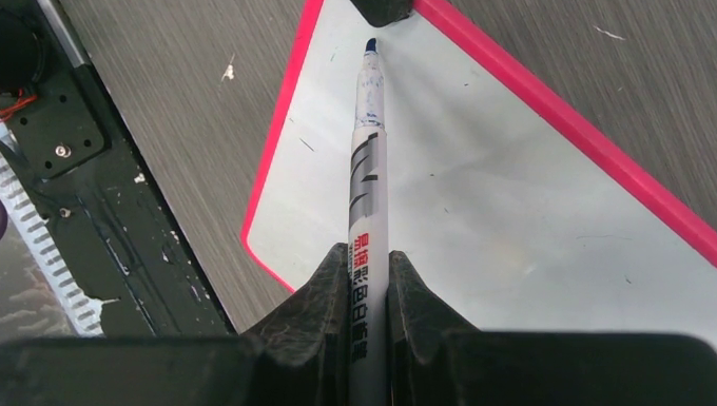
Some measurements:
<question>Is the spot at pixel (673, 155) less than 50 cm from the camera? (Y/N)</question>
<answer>Y</answer>
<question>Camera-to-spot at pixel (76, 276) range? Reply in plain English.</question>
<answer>Close to 40.6 cm.</answer>
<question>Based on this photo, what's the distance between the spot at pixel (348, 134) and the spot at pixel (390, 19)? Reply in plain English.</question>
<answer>That's roughly 6.6 cm.</answer>
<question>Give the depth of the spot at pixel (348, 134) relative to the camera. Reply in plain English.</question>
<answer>It's 19.2 cm away.</answer>
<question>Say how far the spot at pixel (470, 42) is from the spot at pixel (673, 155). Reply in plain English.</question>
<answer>29.4 cm or so.</answer>
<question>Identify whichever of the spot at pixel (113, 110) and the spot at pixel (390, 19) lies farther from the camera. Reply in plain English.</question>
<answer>The spot at pixel (113, 110) sits farther back.</answer>
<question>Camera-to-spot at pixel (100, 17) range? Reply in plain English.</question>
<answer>The depth is 37.5 cm.</answer>
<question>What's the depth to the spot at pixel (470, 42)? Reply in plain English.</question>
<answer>About 12.9 cm.</answer>
